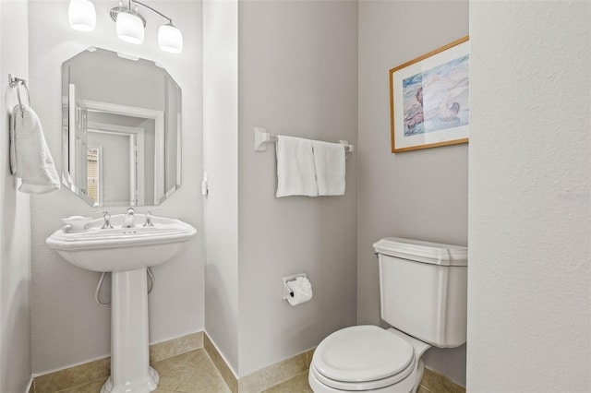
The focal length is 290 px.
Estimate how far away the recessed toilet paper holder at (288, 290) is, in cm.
154.2
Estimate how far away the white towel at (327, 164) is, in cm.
165.2
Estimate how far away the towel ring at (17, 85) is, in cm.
115.3
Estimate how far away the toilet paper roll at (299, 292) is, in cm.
148.9
